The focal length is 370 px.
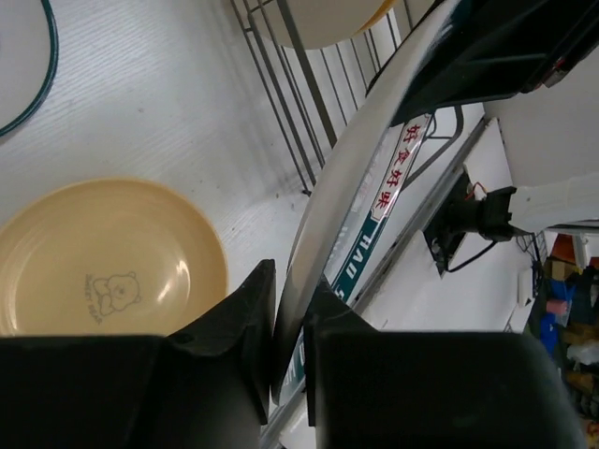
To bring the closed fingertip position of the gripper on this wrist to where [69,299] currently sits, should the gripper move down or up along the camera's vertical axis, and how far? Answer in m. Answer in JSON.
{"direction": "down", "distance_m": 0.040}

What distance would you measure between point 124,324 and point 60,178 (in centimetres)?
13.4

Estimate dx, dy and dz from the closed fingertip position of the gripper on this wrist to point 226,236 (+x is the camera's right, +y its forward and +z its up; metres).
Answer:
(-0.075, 0.243, 0.009)

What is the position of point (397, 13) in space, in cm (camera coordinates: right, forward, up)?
(13.0, 49.6, 29.6)

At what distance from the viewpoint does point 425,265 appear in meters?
0.667

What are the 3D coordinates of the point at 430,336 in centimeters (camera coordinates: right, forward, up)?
(1.2, 3.4, -1.0)

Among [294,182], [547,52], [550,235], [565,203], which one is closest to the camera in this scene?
[547,52]

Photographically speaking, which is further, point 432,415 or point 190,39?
point 190,39

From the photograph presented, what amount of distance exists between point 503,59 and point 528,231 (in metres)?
0.500

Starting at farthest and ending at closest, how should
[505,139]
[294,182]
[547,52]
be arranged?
[505,139], [294,182], [547,52]

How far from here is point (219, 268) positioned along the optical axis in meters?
0.363

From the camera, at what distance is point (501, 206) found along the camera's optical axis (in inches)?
23.92

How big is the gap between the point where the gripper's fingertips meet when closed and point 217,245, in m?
0.221

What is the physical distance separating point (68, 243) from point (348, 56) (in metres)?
0.410

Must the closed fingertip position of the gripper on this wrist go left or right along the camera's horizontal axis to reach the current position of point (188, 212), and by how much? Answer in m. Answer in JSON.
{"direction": "left", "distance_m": 0.100}

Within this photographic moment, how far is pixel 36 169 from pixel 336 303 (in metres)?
0.284

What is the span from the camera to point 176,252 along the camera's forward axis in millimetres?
350

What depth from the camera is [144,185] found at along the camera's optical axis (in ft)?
1.015

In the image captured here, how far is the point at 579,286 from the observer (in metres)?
3.805

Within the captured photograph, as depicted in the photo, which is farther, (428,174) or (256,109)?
(428,174)

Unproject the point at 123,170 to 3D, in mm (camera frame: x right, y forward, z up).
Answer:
(-156, 318, 52)

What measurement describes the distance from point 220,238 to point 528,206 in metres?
0.471

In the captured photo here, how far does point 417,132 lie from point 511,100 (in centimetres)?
73.0

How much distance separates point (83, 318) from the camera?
0.986 ft

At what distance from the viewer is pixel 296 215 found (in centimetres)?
45.6

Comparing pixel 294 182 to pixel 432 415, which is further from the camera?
pixel 294 182

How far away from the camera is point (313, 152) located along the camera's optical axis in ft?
1.530
